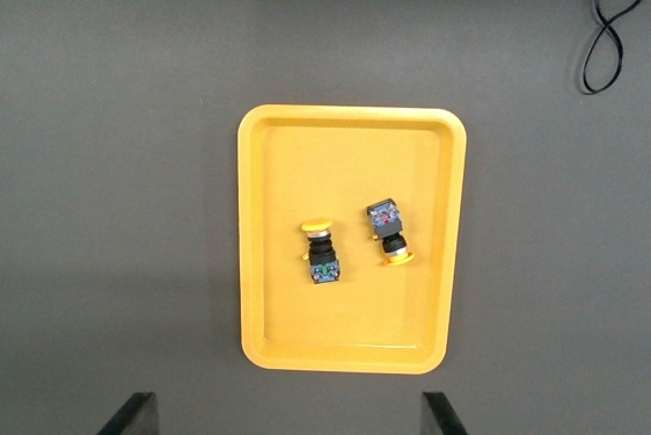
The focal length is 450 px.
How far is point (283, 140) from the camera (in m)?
0.550
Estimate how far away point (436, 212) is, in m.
0.561
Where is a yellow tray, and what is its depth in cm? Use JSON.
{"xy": [313, 161], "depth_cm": 55.5}
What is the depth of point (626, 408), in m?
0.615
